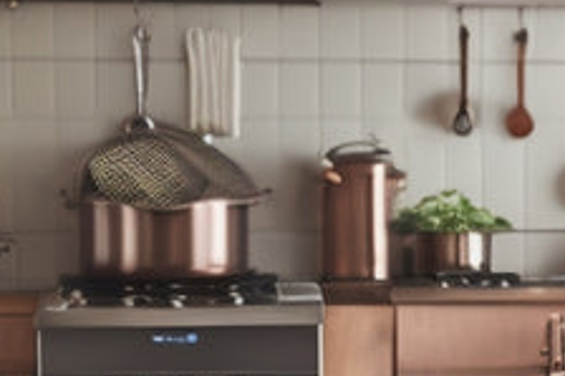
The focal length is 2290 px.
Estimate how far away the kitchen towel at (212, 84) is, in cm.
578.9
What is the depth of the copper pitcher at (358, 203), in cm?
571.1
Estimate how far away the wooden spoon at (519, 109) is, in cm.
588.7
